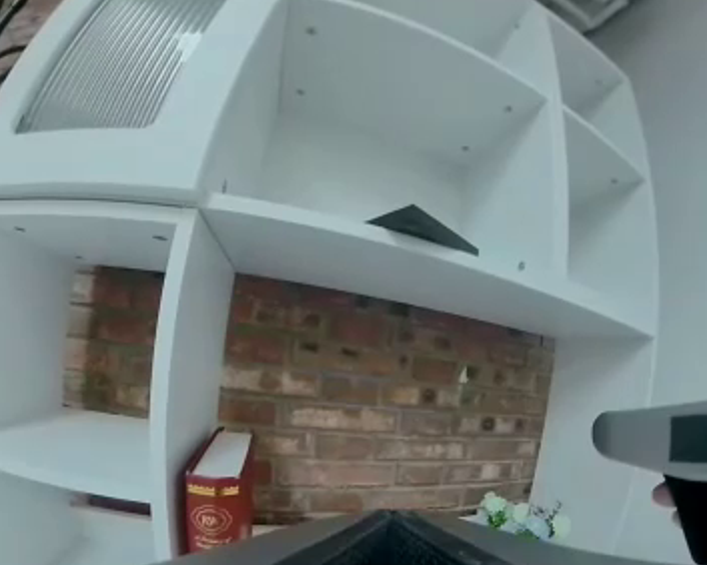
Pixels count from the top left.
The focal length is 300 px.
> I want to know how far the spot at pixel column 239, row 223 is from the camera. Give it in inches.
11.2
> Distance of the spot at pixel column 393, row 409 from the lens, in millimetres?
552
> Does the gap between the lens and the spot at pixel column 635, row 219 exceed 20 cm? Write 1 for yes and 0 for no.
1
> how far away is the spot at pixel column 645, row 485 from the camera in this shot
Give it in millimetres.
299
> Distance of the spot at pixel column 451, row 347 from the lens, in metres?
0.607
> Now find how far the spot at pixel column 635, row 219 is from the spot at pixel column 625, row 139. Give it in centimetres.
20.7
